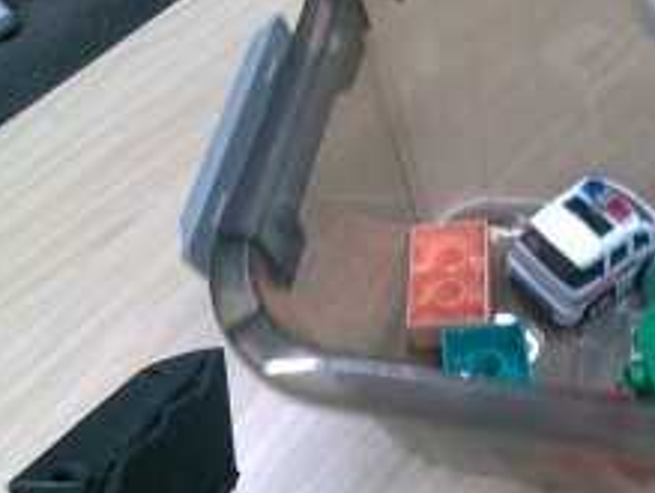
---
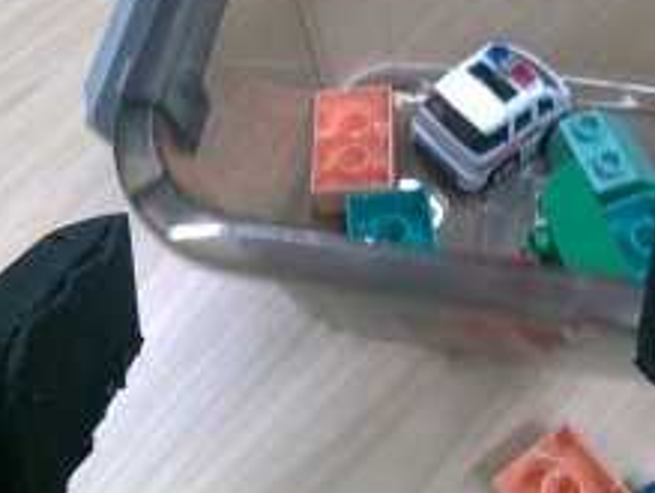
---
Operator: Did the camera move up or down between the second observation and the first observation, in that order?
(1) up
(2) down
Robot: (1) up
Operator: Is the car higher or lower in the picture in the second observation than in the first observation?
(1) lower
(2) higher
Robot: (2) higher
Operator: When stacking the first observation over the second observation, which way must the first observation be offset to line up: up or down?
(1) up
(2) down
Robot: (1) up
